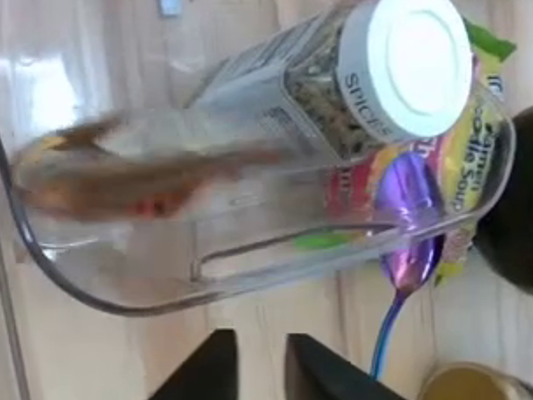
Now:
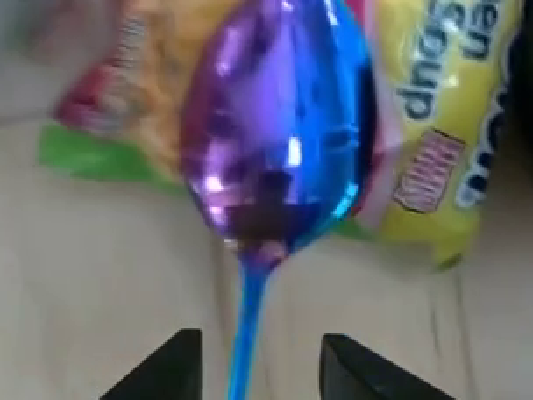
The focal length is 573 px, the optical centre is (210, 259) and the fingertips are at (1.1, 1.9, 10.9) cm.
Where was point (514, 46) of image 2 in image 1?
[487, 185]
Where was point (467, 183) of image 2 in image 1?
[466, 249]
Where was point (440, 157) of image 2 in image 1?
[461, 239]
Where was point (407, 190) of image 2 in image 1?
[448, 254]
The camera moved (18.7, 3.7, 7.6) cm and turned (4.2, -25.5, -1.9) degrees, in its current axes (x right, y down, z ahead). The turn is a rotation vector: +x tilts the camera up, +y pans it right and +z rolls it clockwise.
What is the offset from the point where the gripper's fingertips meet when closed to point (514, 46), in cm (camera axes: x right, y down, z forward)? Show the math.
In image 1: (487, 185)
Lens distortion: small
Without the rotation = (487, 185) rotated by (-4.2, 25.5, 1.9) degrees = (923, 224)
Shift in x = 923 - 514 = 409 px
Pixels from centre = 923 - 210 = 713 px
Depth = (focal length * move right - pixels from centre * move ahead) / shift = (573 * 18.7 - 713 * 7.6) / 409 = (10715.1 - 5418.8) / 409 = 5296.3 / 409 = 12.9 cm
Right of the camera = (x - centre x) * depth / focal length = (514 - 210) * 12.9 / 573 = 6.8 cm
Down from the camera = (y - centre y) * depth / focal length = (46 - 259) * 12.9 / 573 = -4.8 cm
From the fingertips = (right, down, depth) - fingertips = (6.8, -4.8, 12.9) - (1.1, 1.9, 10.9) = (5.7, -6.7, 2.0) cm
If I closed now, would that point be between the fingertips? no
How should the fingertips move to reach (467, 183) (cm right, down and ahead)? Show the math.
In image 1: (466, 249)
Lens distortion: small
Without the rotation = (466, 249) rotated by (-4.2, 25.5, 1.9) degrees = (884, 314)
Shift in x = 884 - 467 = 417 px
Pixels from centre = 884 - 210 = 674 px
Depth = (focal length * move right - pixels from centre * move ahead) / shift = (573 * 18.7 - 674 * 7.6) / 417 = (10715.1 - 5122.4) / 417 = 5592.7 / 417 = 13.4 cm
Right of the camera = (x - centre x) * depth / focal length = (467 - 210) * 13.4 / 573 = 6.0 cm
Down from the camera = (y - centre y) * depth / focal length = (183 - 259) * 13.4 / 573 = -1.8 cm
From the fingertips = (right, down, depth) - fingertips = (6.0, -1.8, 13.4) - (1.1, 1.9, 10.9) = (4.9, -3.7, 2.5) cm
If I closed now, would that point be between the fingertips? no
